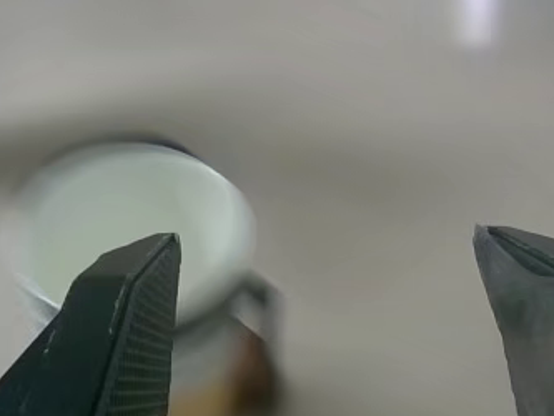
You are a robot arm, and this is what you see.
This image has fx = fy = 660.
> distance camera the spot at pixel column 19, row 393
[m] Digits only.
0.065
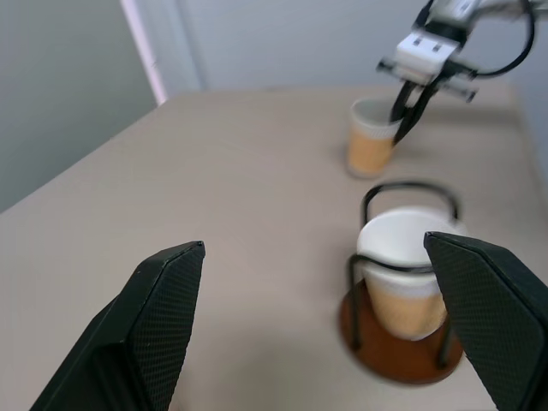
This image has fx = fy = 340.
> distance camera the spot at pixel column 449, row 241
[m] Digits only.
0.092
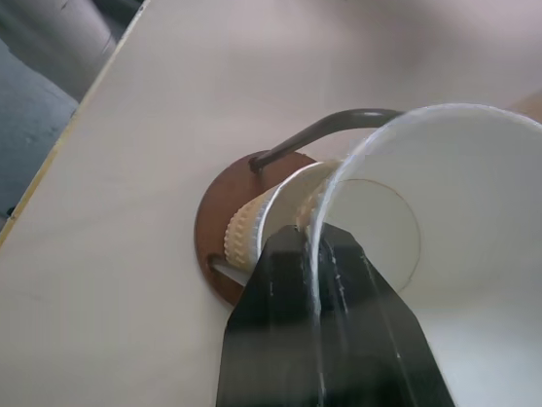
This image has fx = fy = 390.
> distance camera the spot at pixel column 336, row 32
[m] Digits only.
0.284
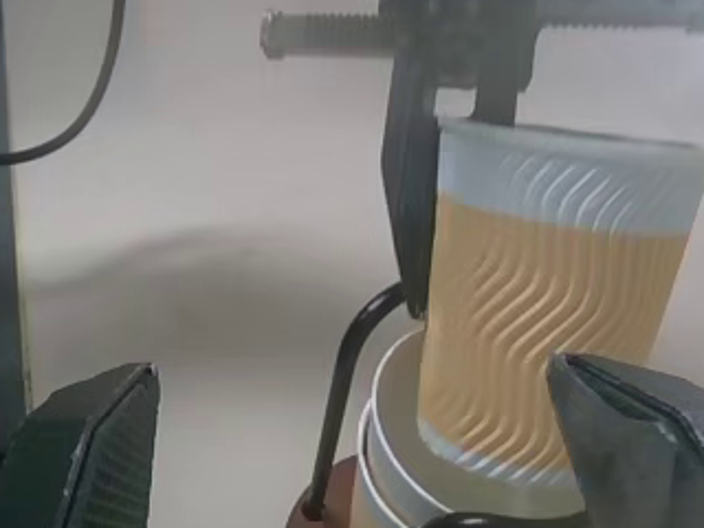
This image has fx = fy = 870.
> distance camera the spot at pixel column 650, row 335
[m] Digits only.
0.197
